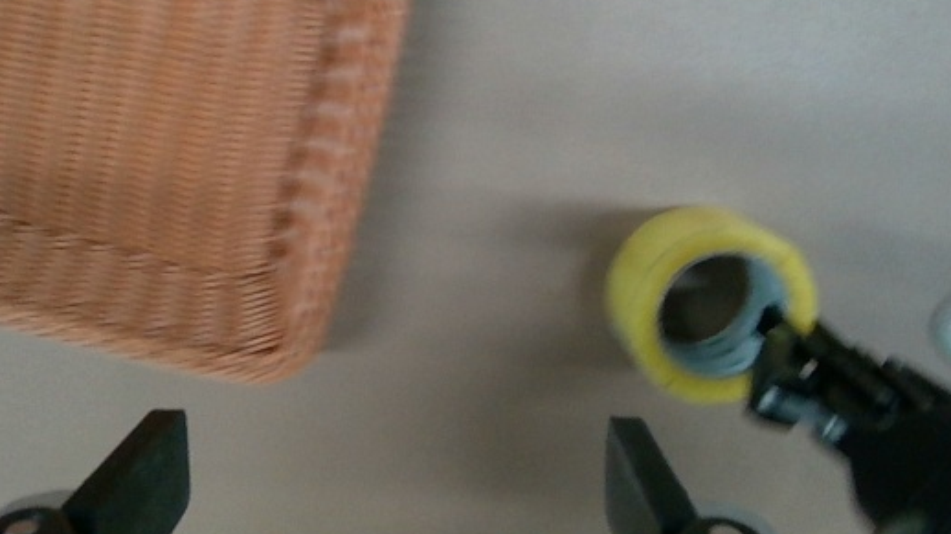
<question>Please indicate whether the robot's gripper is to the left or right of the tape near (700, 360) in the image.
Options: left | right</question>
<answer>left</answer>
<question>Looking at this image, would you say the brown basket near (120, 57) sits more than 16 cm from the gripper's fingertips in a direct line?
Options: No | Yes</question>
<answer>Yes</answer>
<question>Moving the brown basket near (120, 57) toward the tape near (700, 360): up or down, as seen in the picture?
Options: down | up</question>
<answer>down</answer>
